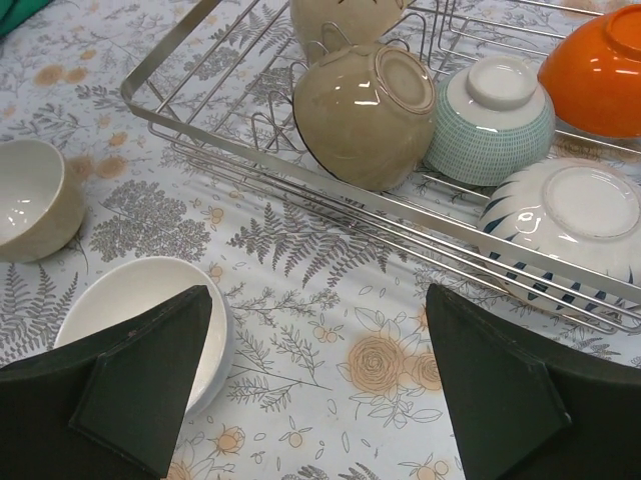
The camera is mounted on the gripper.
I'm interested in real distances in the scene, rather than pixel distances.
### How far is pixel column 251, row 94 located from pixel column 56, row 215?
230 mm

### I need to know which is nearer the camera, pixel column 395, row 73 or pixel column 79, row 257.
pixel column 395, row 73

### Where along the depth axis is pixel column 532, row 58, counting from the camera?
408 mm

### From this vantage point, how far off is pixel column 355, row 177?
276 mm

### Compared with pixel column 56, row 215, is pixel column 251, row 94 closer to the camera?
nope

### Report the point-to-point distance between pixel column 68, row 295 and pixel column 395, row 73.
328 mm

